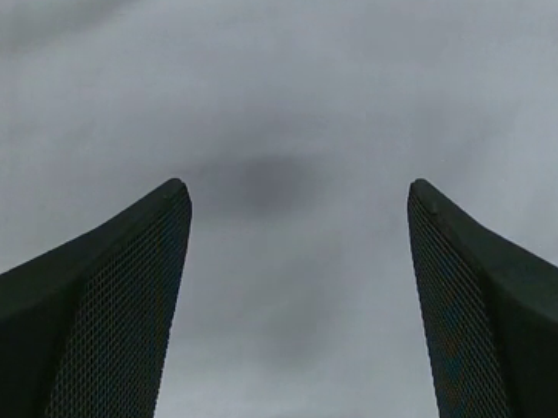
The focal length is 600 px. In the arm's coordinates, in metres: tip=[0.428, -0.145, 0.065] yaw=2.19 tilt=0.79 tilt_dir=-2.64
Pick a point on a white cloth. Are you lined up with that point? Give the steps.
White cloth: pixel (294, 82)
Spot straight below the gripper: (285, 163)
Offset right in the image ≈ 0.003 m
Offset up in the image ≈ 0.027 m
Image right, in the arm's axes = (cos(yaw), sin(yaw)) = (cos(2.19), sin(2.19)) = (-0.580, 0.814)
Image up, in the arm's axes = (-sin(yaw), cos(yaw)) = (-0.814, -0.580)
Move = offset right · image right + offset up · image up = 0.003 · (-0.580, 0.814) + 0.027 · (-0.814, -0.580) = (-0.024, -0.013) m
Goal = tip + move = (0.428, -0.145) + (-0.024, -0.013) = (0.404, -0.158) m
Length of the move = √((-0.024)² + (-0.013)²) = 0.027 m
Lined up (within 0.02 m)? 0.027 ≥ 0.02, so no
